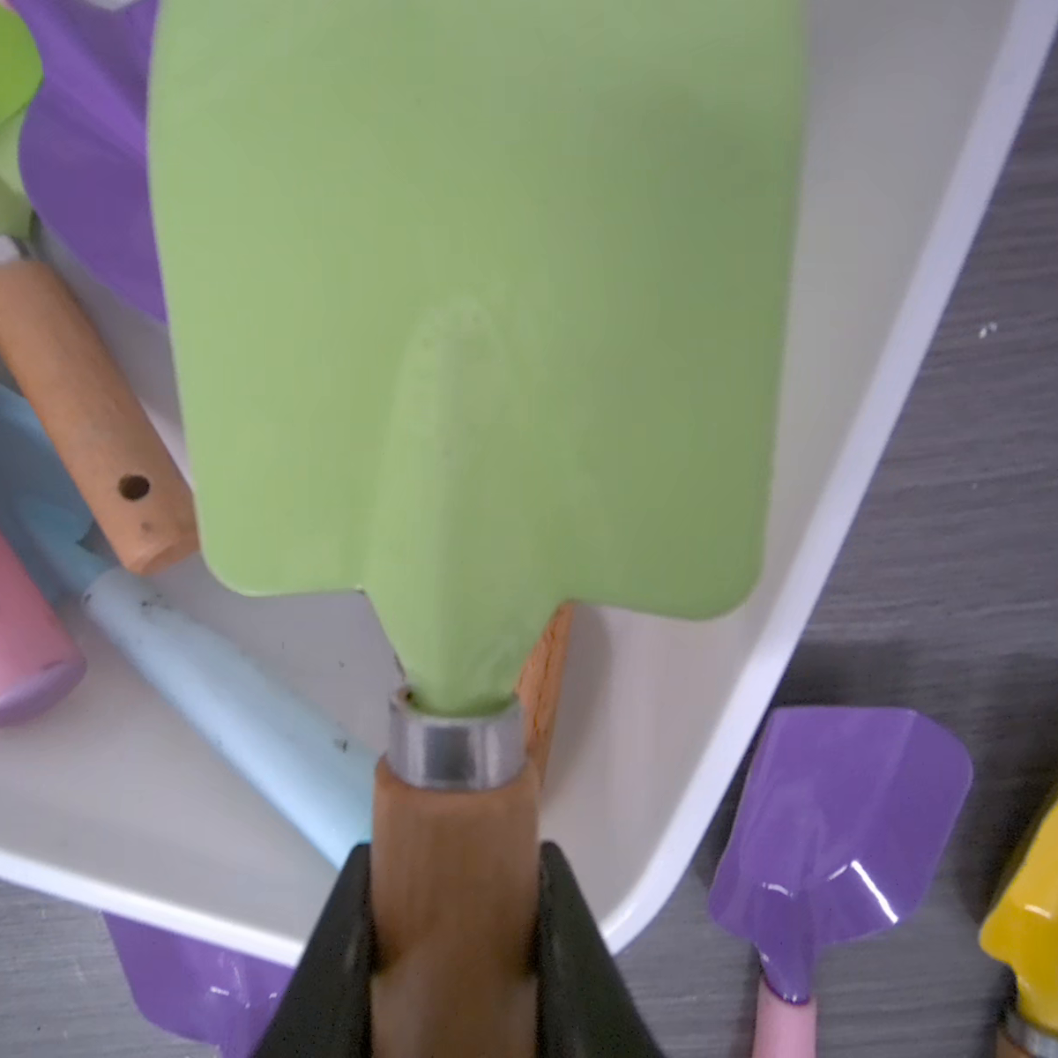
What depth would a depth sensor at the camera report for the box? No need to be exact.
11 cm
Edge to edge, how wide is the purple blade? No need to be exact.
6 cm
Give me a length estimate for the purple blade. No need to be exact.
10 cm
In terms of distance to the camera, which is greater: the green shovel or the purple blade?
the purple blade
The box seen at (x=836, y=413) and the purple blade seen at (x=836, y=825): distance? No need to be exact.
13 cm
